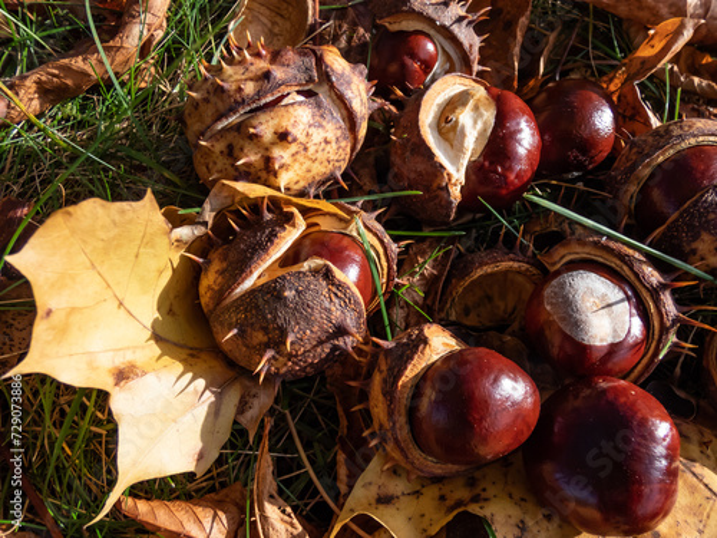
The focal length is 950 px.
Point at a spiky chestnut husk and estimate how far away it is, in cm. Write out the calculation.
Pixel: (277, 291)
Endpoints: (231, 182), (326, 366)
Apparent size = √((326 - 231)² + (366 - 182)²) = 207 px
Real size ≈ 5.2 cm
Distance from the camera = focal length × real size / apparent size = 950 × 5.2 / 207 = 23.9 cm
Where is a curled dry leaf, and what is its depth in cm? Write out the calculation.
Pixel: (643, 69)
Endpoints: (617, 144), (676, 19)
Apparent size = √((676 - 617)² + (144 - 19)²) = 138 px
Real size ≈ 4.2 cm
Distance from the camera = focal length × real size / apparent size = 950 × 4.2 / 138 = 28.9 cm
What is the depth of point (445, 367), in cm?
23.5
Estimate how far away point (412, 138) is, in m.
0.264
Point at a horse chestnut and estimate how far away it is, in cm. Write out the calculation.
Pixel: (473, 408)
Endpoints: (410, 425), (537, 388)
Apparent size = √((537 - 410)² + (425 - 388)²) = 132 px
Real size ≈ 3.2 cm
Distance from the camera = focal length × real size / apparent size = 950 × 3.2 / 132 = 23.0 cm
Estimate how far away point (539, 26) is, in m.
0.309
